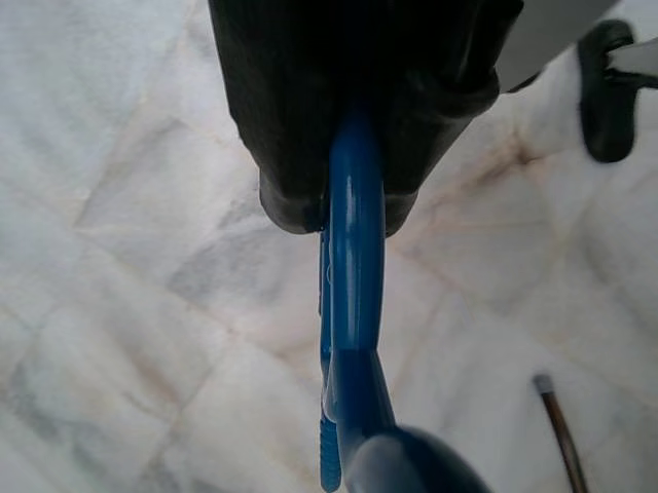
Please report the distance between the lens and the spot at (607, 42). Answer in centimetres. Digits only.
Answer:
55.5
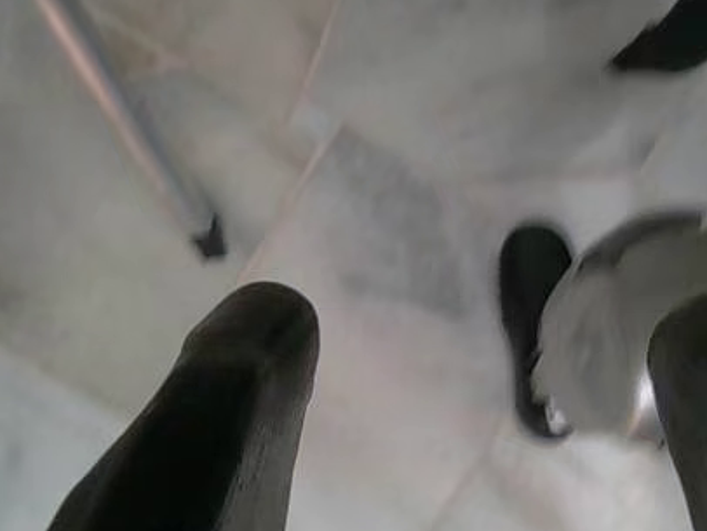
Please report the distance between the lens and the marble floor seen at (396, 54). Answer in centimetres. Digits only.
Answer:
61.2
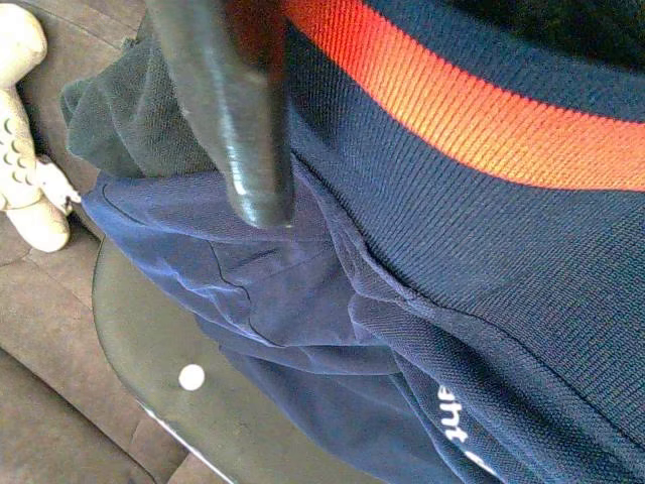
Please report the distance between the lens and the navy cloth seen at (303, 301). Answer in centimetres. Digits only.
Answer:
15.9
